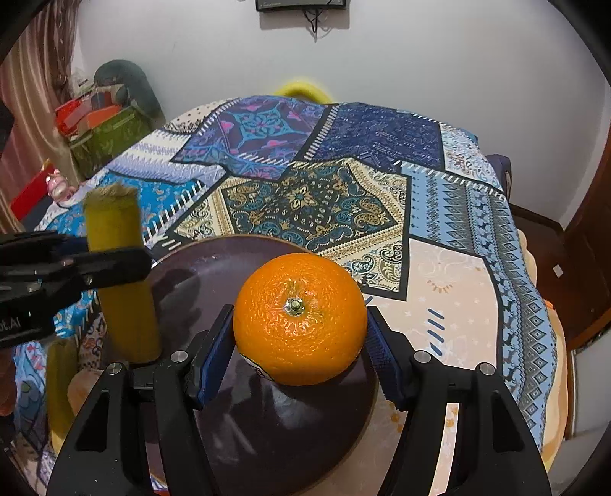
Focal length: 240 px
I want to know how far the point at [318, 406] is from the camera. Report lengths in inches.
4.6 in
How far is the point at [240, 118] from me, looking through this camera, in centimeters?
36.3 cm
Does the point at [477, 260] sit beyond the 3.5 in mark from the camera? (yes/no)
yes
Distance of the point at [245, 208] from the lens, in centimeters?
25.9 cm
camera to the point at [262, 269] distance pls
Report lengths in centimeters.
10.7 cm
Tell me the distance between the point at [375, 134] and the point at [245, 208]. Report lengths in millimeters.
224 mm
